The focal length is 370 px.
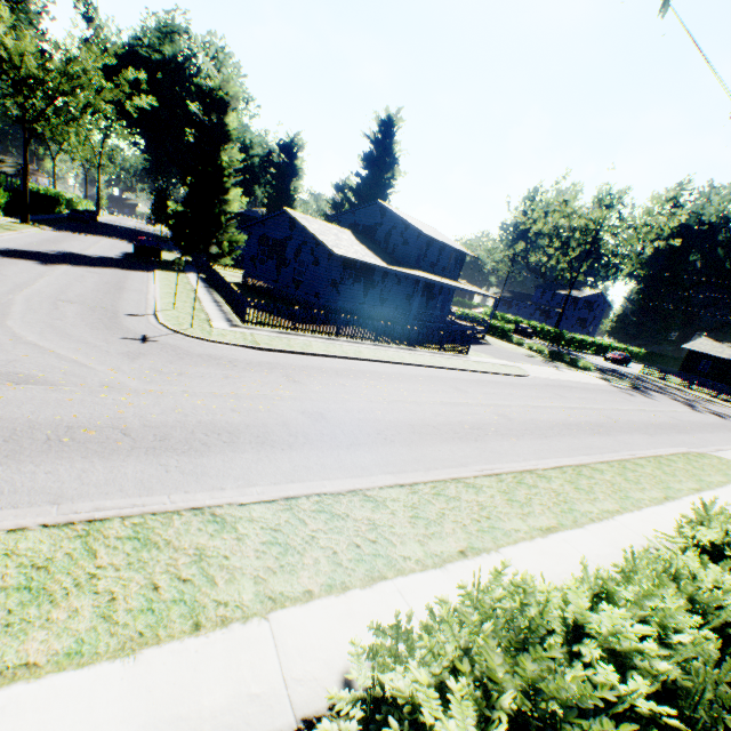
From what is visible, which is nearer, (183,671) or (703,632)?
(183,671)

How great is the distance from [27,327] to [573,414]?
68.8ft

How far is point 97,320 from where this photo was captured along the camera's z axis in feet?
41.8

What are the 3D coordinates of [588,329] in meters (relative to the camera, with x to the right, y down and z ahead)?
(46.58, -7.51, 76.25)

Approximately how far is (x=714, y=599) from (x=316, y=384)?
32.7 feet

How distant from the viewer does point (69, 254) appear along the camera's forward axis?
24.1 metres

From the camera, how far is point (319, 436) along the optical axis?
8758mm

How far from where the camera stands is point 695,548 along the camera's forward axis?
20.2 feet

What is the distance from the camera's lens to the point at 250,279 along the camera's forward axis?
33.2 metres

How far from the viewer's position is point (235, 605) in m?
4.18

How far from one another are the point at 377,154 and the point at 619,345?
48856 millimetres

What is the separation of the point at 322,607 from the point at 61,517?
3.54 metres

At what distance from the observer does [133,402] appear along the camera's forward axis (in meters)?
8.08

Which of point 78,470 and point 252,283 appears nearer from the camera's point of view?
point 78,470

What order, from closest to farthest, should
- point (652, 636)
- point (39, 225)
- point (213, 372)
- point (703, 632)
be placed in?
point (652, 636) → point (703, 632) → point (213, 372) → point (39, 225)

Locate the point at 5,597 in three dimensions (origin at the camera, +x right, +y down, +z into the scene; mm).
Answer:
(-3607, 2326, 3658)

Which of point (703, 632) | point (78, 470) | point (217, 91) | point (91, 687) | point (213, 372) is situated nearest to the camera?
point (91, 687)

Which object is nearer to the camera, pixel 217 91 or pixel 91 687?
pixel 91 687

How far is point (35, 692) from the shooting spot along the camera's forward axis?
3047 millimetres

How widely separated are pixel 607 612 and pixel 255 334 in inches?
586

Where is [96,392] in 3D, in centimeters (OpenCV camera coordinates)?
(-596, 59, 810)

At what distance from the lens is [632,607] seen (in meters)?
4.26

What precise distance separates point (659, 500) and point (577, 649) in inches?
345
